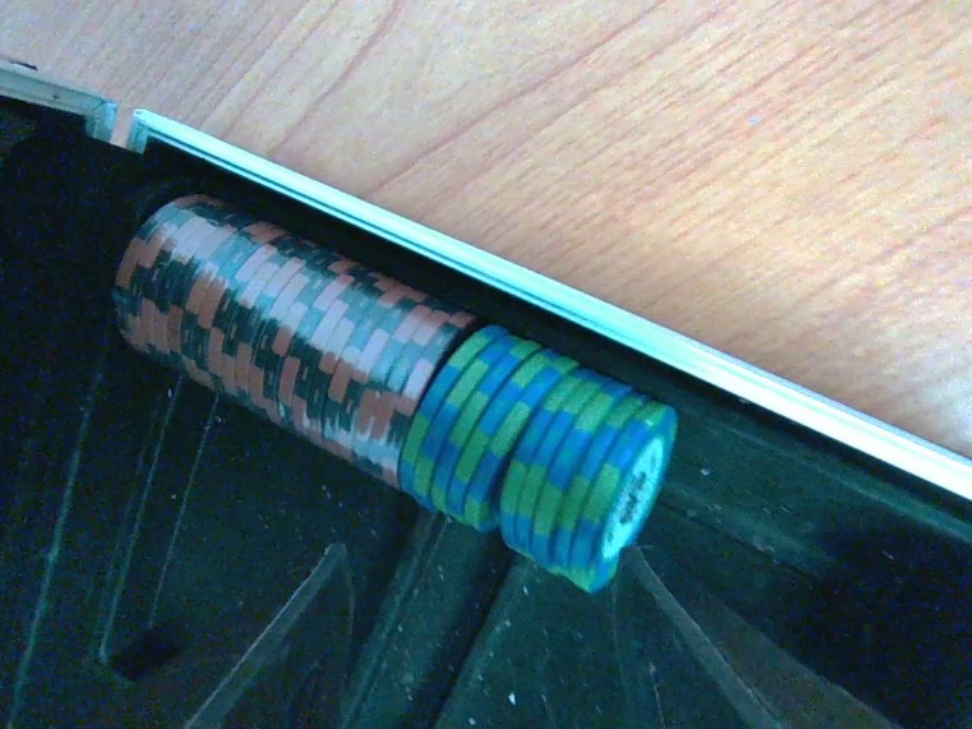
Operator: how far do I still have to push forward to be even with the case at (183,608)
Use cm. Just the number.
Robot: 5.4
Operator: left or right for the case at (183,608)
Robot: left
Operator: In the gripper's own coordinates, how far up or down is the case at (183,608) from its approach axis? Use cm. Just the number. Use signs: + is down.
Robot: 6.5
